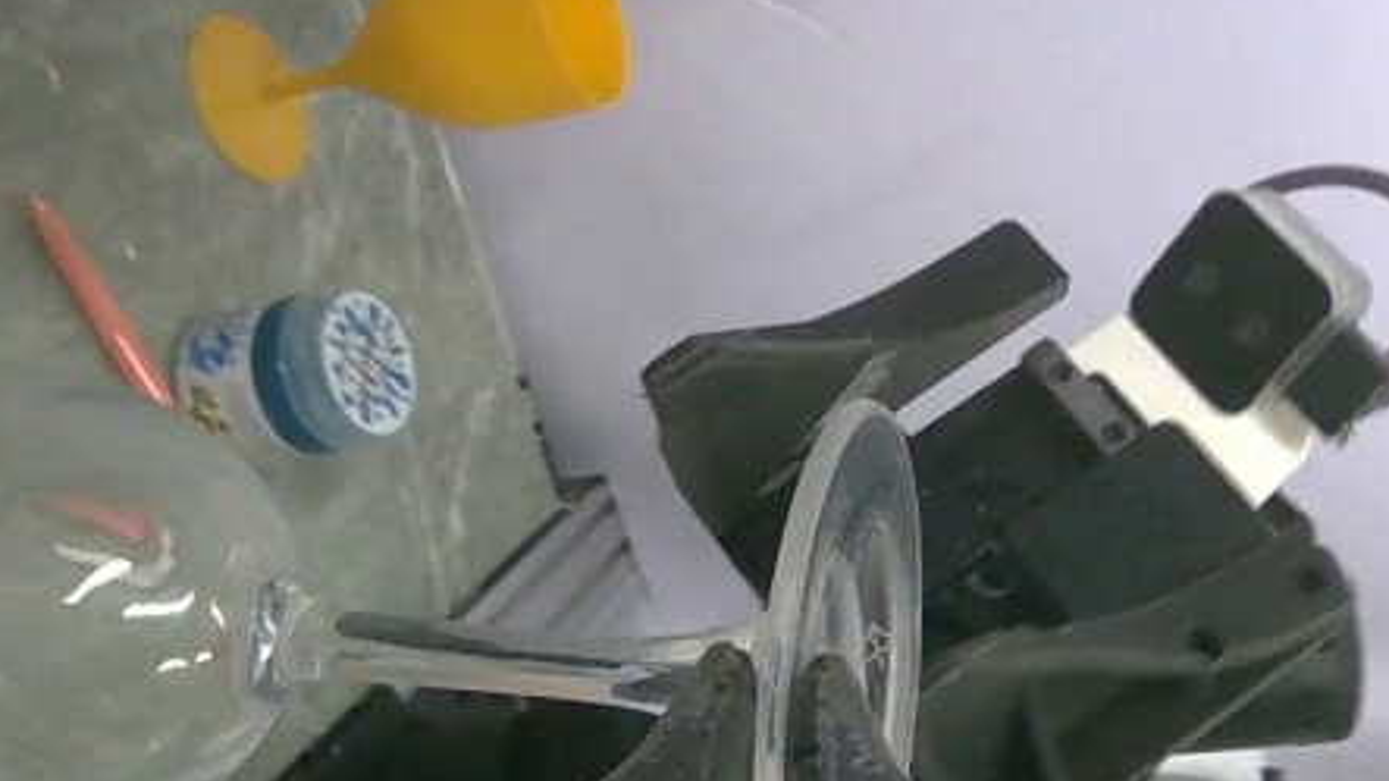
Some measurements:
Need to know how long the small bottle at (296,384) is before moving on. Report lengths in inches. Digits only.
3.5
